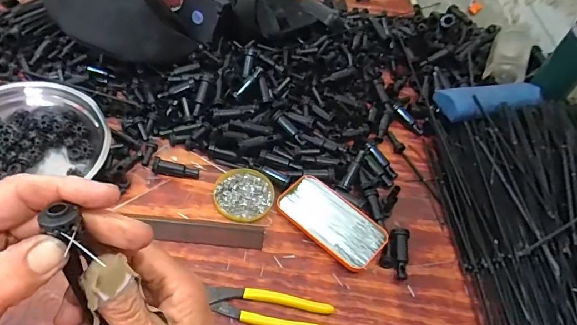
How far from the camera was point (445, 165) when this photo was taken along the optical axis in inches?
25.57

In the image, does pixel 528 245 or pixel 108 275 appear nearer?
pixel 108 275

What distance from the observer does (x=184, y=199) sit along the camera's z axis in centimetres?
54.7

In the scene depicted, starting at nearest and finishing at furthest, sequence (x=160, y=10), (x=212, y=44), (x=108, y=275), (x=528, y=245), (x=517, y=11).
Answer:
(x=108, y=275) → (x=528, y=245) → (x=160, y=10) → (x=212, y=44) → (x=517, y=11)

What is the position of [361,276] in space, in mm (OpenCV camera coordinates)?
(91, 147, 512)

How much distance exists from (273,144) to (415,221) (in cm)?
23.3

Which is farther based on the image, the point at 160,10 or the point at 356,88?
the point at 356,88

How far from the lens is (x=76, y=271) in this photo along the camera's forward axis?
190mm

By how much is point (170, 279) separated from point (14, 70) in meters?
0.602

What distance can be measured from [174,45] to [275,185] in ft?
0.987

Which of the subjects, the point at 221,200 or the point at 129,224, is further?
the point at 221,200

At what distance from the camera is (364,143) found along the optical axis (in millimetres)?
642

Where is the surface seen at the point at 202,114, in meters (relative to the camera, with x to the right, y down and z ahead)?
(-0.138, -0.074, 0.627)

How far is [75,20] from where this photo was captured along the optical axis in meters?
0.609

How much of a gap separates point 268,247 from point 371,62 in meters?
0.438

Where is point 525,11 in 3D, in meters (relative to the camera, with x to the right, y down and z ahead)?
(0.504, -0.319, 0.950)

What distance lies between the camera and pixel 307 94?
0.707 metres

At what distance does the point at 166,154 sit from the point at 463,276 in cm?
44.8

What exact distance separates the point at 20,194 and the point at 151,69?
1.726ft

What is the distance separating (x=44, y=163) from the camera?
55.5 centimetres

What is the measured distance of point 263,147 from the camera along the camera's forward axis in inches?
23.23

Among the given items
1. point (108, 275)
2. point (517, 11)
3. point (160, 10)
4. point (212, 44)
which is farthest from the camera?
point (517, 11)

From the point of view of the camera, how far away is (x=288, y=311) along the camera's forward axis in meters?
0.465
